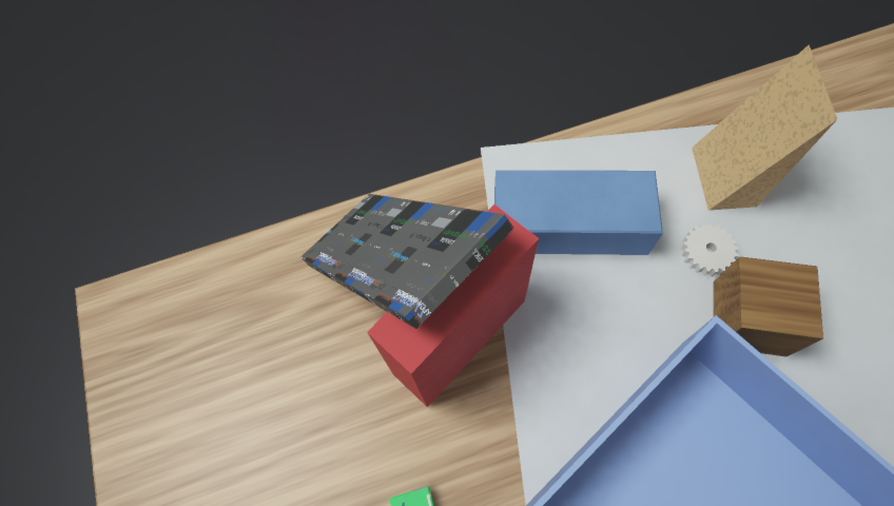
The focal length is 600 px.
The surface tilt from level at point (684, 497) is 0°.
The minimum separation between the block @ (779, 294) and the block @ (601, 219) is 4.6 cm.
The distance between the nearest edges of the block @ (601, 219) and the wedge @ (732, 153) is 4.5 cm.
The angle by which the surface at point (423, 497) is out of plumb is 89°.
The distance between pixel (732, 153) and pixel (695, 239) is 6.4 cm.
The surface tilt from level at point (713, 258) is 0°.
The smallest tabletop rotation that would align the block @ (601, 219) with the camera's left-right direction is 2°.
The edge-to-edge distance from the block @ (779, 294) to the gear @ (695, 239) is 0.4 cm.
